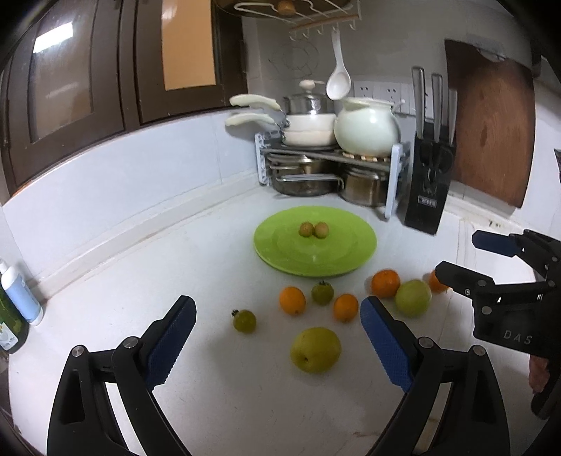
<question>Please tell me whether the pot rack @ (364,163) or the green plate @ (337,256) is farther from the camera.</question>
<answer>The pot rack</answer>
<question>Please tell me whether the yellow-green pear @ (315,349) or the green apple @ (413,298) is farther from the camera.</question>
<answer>The green apple</answer>
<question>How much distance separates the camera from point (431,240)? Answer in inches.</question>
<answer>14.4 inches</answer>
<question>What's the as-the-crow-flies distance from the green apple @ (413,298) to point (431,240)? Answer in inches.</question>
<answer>9.0 inches</answer>
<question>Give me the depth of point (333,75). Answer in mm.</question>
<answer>427 millimetres</answer>
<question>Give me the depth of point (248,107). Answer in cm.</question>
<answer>56.7 centimetres</answer>
